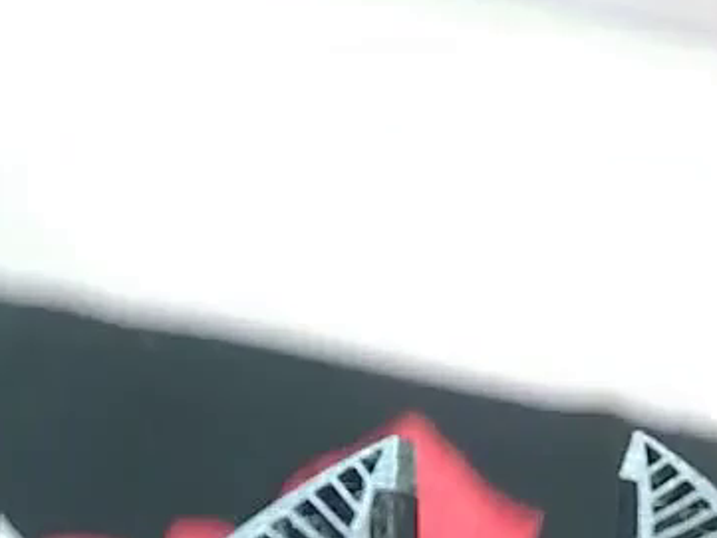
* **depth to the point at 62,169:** 53 centimetres
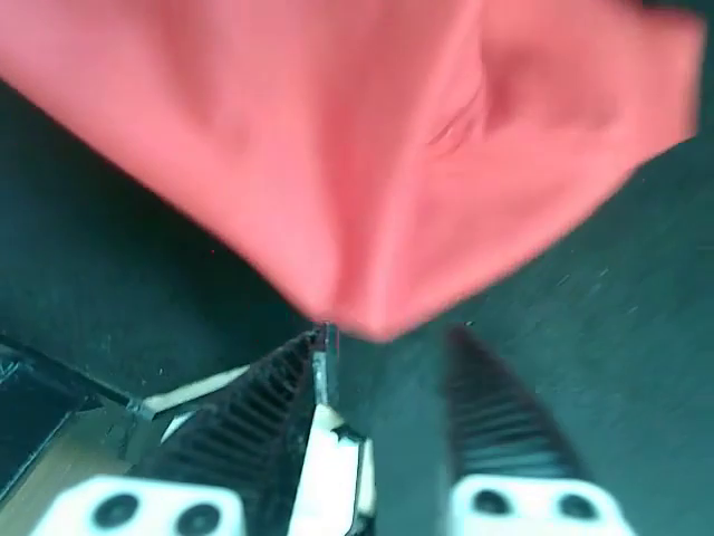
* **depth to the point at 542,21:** 19 centimetres
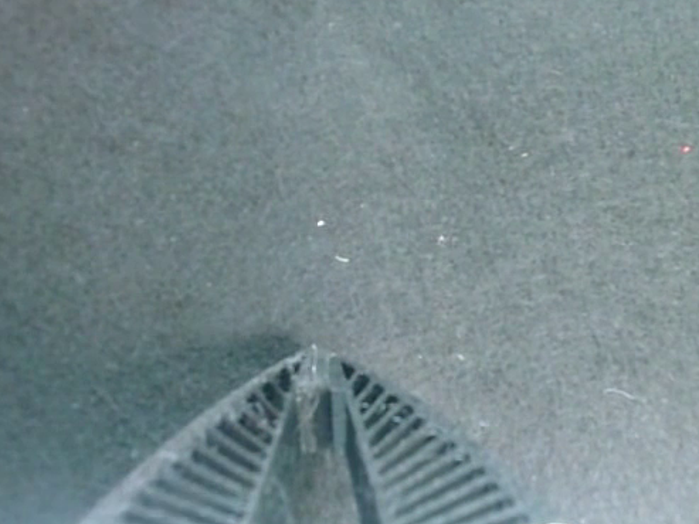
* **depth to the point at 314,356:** 14 centimetres
